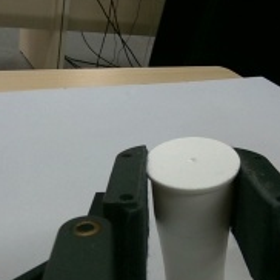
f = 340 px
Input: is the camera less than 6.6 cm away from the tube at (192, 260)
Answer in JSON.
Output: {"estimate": false}
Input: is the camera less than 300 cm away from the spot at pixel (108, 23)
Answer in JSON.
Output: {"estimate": true}
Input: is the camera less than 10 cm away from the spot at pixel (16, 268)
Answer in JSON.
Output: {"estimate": false}
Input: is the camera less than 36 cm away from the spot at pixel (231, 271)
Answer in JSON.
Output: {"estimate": true}
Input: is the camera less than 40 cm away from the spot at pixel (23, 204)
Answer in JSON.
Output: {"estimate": true}
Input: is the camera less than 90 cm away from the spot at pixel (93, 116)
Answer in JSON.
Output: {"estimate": true}
